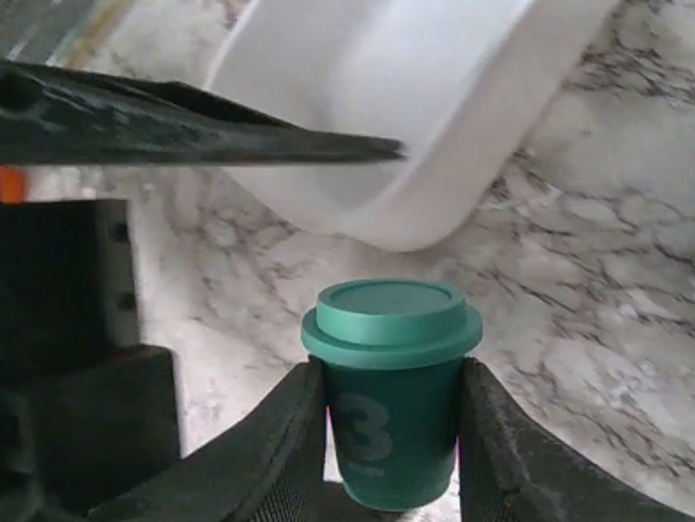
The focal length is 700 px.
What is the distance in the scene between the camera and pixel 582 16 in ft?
0.95

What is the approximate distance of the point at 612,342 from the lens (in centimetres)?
26.0

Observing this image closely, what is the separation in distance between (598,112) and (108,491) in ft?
0.79

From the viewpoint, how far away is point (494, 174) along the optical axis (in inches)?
12.23

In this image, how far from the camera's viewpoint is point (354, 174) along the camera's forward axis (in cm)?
36.9

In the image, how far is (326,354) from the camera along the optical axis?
130 millimetres

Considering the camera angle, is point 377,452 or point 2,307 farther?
point 2,307

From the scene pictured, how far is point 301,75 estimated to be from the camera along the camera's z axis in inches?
15.83

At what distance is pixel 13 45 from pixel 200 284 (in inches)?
16.16

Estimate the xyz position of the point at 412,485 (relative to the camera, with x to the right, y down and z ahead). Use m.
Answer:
(0.013, 0.045, 0.136)

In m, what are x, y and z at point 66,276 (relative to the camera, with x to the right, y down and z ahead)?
(-0.077, 0.005, 0.199)

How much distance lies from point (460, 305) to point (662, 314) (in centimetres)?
15.5

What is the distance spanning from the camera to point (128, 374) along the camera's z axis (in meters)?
0.20

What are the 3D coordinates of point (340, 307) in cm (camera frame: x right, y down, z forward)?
(-0.1, 0.9, 13.3)

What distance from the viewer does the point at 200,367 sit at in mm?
400

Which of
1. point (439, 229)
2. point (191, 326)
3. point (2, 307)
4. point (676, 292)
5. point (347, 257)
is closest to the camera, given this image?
point (2, 307)

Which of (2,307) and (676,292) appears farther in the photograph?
(676,292)

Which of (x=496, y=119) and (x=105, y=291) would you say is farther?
(x=496, y=119)

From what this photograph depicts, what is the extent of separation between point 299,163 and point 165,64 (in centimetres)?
41.8

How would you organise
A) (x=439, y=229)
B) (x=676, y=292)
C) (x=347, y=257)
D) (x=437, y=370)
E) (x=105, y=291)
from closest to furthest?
(x=437, y=370) → (x=105, y=291) → (x=676, y=292) → (x=439, y=229) → (x=347, y=257)

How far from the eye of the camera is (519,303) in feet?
0.95

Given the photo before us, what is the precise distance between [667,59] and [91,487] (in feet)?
0.88

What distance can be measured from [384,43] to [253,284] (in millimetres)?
154
